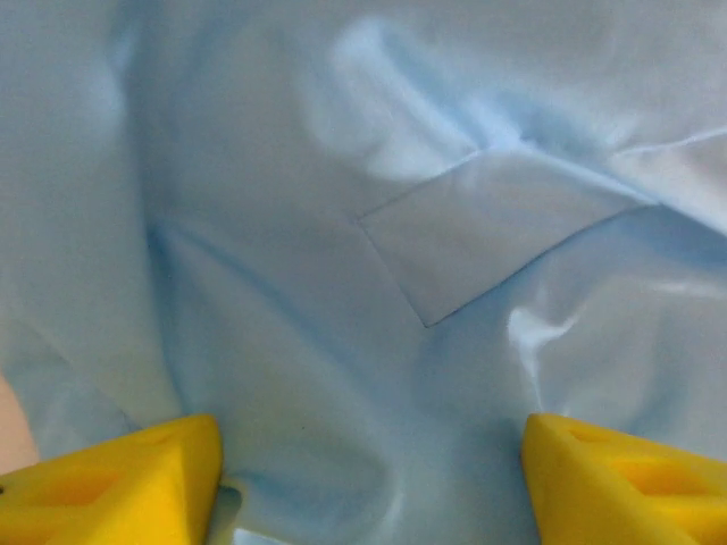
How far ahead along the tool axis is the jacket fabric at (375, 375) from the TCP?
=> 1.2 cm
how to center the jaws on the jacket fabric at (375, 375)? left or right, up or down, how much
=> 0.1 cm to the right, 0.7 cm up
